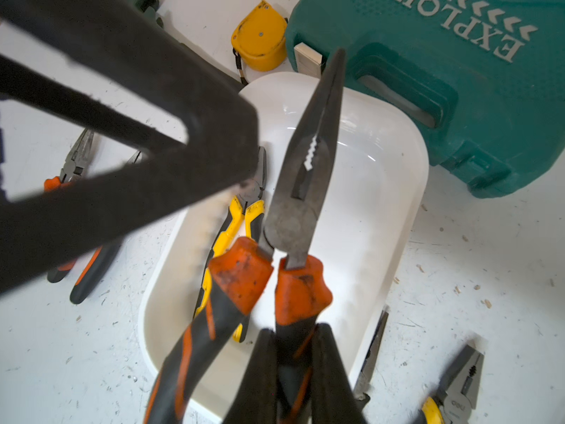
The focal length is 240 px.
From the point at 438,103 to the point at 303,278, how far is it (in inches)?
8.13

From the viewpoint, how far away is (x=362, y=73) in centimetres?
22.8

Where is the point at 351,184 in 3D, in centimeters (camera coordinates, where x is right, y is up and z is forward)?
(7.0, 2.6, 23.7)

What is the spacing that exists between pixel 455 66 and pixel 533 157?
87 mm

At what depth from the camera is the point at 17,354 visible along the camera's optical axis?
0.268 metres

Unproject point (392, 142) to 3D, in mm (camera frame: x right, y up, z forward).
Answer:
(93, 54, 195)

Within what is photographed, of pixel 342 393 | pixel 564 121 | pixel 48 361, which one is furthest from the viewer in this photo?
pixel 48 361

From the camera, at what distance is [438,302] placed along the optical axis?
0.212 m

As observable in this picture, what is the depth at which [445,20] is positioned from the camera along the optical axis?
19.2 cm

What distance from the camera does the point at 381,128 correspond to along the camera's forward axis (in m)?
0.194

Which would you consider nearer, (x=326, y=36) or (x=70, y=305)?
(x=326, y=36)

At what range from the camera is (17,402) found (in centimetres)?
26.0

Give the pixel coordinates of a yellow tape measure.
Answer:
[258, 36]

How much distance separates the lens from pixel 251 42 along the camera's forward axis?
256mm

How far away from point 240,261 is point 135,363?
246 millimetres

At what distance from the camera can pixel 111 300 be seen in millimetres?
260

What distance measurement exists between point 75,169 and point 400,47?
361mm

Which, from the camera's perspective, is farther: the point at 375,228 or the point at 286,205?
the point at 375,228
